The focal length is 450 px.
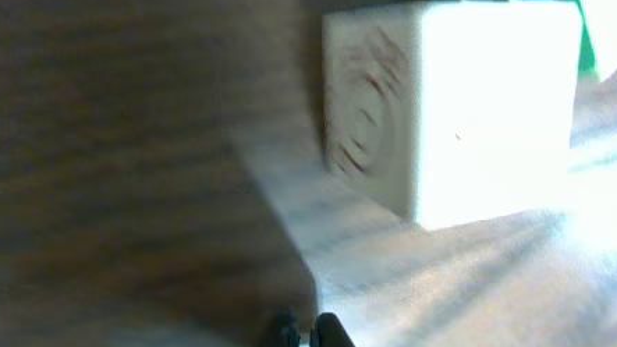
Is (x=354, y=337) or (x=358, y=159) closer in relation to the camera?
(x=358, y=159)

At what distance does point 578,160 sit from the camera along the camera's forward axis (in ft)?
0.401

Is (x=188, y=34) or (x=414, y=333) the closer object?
(x=188, y=34)

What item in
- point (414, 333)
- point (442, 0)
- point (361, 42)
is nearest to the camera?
point (361, 42)

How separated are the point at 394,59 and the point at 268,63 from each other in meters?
0.027

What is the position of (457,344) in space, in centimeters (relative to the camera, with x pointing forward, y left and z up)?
(12.0, -4.0, -4.6)

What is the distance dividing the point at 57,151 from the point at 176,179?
0.019 metres

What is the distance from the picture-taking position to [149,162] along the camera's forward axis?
0.249ft

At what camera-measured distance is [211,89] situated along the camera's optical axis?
7.7 cm

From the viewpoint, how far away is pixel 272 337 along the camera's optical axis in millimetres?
79

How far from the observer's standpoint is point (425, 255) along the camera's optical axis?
0.107m

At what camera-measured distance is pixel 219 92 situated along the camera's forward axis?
0.078m

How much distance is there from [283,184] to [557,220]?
8.3 centimetres

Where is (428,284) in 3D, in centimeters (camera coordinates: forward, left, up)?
(11.0, -2.9, -2.7)

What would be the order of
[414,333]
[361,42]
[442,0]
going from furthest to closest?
[414,333] → [442,0] → [361,42]

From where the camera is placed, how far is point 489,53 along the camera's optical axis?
0.059m

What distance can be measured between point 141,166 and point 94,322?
0.029 m

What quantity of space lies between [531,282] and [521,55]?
87 millimetres

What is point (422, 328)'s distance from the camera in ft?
0.371

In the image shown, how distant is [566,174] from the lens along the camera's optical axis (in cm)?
12.1

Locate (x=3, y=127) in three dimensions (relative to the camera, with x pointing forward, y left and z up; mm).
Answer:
(66, 45, 7)
